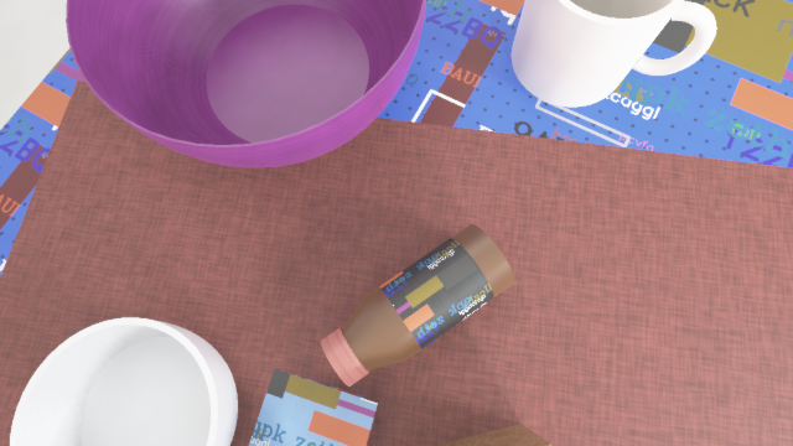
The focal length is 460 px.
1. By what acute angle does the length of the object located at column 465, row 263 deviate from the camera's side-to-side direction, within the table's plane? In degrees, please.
About 34 degrees.
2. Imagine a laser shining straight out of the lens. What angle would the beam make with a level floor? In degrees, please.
About 74 degrees.
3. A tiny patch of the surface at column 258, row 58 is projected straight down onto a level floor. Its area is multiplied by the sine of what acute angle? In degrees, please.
About 90 degrees.
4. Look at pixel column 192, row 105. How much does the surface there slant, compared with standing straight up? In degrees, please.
About 45 degrees.
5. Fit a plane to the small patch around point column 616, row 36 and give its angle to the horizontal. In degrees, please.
About 90 degrees.
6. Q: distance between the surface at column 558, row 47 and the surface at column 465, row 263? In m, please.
About 0.14 m.
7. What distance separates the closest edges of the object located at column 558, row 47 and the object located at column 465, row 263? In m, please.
About 0.11 m.
